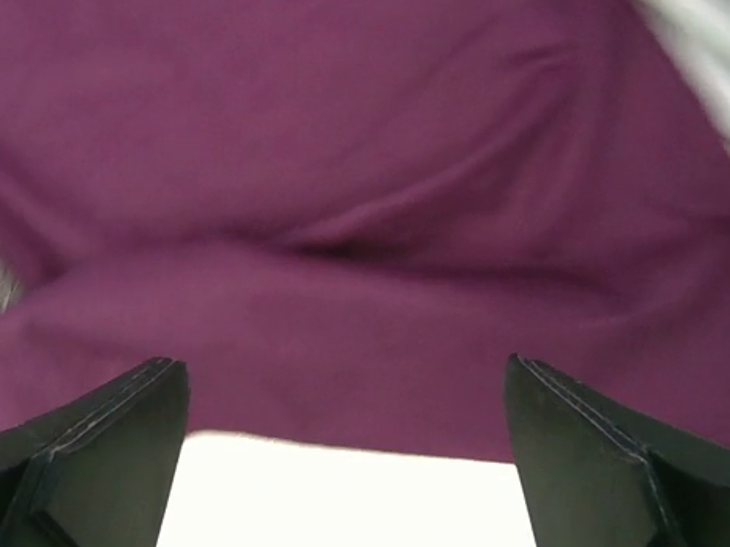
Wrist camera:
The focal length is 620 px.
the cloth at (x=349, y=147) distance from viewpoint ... 35.4 cm
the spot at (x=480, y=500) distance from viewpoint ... 34.9 cm
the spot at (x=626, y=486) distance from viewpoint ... 8.5 cm
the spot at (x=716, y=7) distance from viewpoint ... 32.1 cm
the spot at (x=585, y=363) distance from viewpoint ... 33.3 cm
